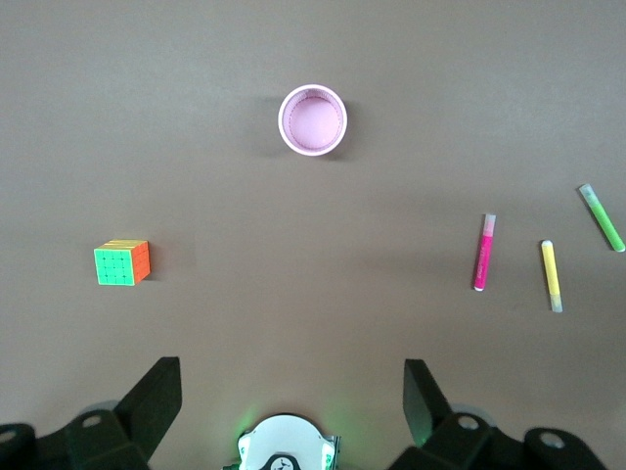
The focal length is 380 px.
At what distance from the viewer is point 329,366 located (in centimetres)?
69.4

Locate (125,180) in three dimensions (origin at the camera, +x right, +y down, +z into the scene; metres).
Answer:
(-0.311, -0.096, 0.617)

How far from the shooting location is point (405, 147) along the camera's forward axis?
1.933 ft

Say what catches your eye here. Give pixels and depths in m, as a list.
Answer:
- pink cup [313,119]: 0.569 m

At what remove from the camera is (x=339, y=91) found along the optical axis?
1.871 ft

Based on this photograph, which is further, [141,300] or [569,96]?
[141,300]

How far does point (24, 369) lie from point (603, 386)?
107.7 centimetres

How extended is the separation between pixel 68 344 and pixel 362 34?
73.8 centimetres

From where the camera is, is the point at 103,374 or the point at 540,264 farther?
the point at 103,374

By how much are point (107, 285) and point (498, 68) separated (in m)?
0.73

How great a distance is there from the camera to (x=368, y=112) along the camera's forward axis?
0.58 m

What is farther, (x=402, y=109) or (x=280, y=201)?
(x=280, y=201)

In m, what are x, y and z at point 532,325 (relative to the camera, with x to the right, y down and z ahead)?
(0.379, 0.151, 0.658)

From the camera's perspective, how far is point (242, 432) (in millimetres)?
740

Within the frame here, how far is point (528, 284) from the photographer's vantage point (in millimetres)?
640

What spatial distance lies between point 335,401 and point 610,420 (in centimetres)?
51.4

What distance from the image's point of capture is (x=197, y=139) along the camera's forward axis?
596mm

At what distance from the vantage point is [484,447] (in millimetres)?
95
